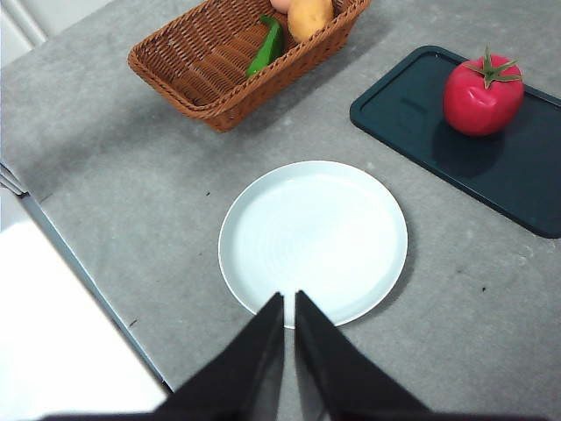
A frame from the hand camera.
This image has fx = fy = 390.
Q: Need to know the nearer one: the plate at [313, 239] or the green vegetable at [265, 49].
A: the plate
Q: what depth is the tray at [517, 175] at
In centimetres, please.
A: 40.1 cm
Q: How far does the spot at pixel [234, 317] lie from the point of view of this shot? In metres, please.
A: 0.377 m
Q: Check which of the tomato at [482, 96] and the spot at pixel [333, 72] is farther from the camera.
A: the spot at pixel [333, 72]
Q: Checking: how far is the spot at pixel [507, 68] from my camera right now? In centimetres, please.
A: 39.3 cm
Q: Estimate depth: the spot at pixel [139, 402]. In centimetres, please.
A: 35.3 cm
